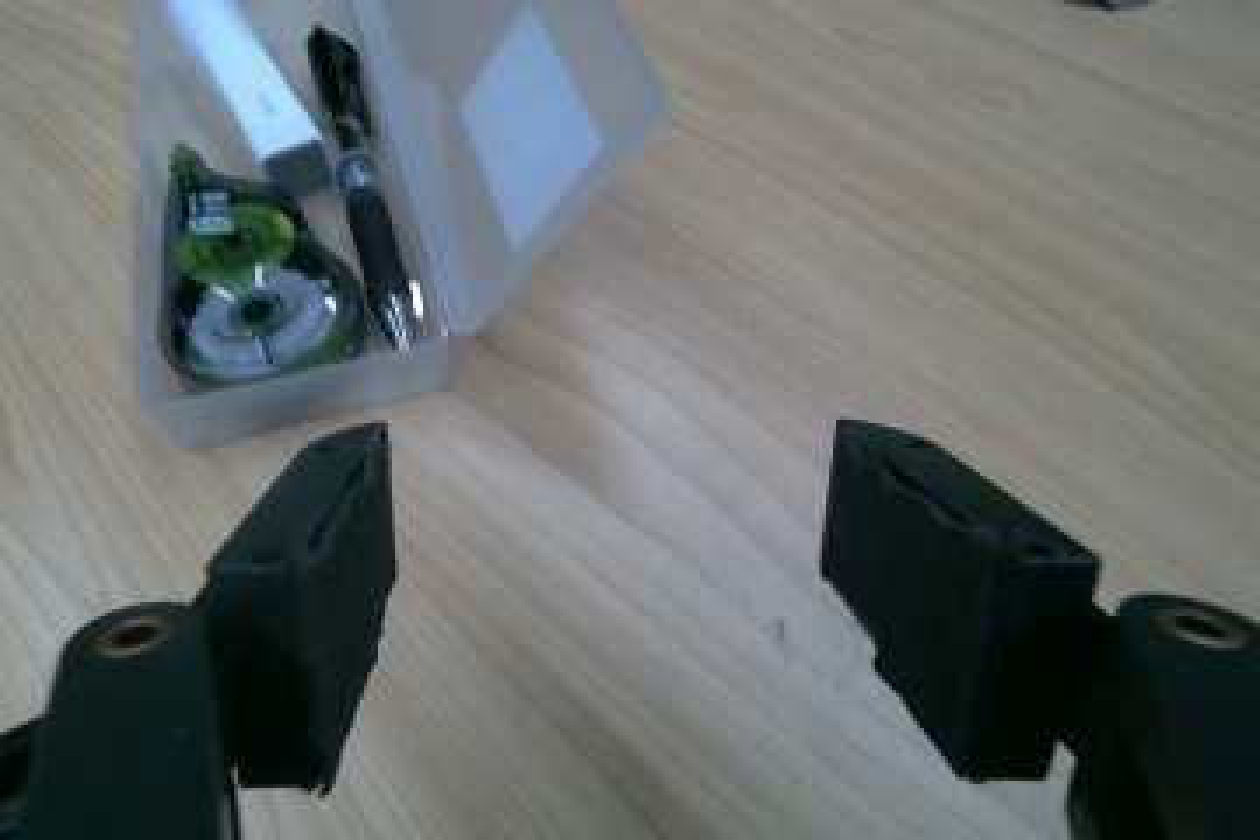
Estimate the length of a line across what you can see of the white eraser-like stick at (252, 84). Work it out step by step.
Physical span ~ 1.9 cm
Endpoints: (226, 103), (278, 68)
Span in the image = sqrt((278 - 226)**2 + (103 - 68)**2) = 63 px
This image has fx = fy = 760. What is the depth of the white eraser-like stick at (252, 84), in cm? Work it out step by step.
Distance = focal length * physical span / span in the image = 760 * 1.9 / 63 = 22.9 cm
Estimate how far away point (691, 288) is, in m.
0.211
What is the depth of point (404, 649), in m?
0.160
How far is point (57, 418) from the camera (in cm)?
19.0
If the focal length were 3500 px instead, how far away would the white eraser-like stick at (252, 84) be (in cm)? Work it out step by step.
Distance = focal length * physical span / span in the image = 3500 * 1.9 / 63 = 105.6 cm
